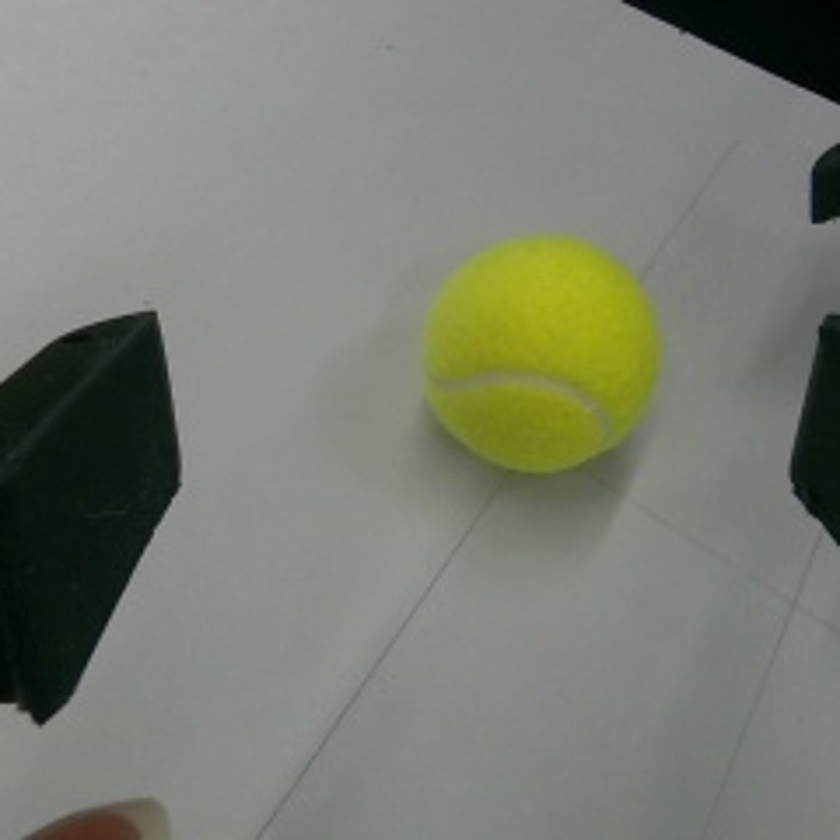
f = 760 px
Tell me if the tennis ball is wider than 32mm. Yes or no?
Yes
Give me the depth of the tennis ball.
188mm from the camera.
